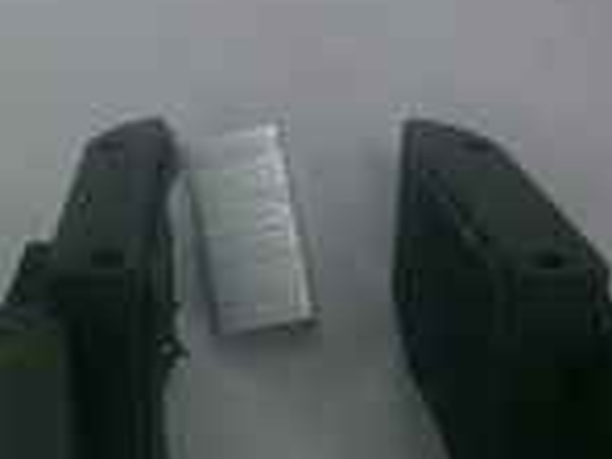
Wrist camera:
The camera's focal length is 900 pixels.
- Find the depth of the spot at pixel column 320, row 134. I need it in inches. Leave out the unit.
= 4.7
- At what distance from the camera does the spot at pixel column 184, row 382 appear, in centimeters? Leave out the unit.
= 11.7
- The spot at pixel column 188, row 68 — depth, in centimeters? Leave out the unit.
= 12.2
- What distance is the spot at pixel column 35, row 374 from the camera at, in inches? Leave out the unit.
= 2.5
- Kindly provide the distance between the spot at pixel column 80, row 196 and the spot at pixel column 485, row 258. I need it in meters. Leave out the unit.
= 0.036
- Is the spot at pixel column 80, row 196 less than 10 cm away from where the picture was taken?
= Yes.
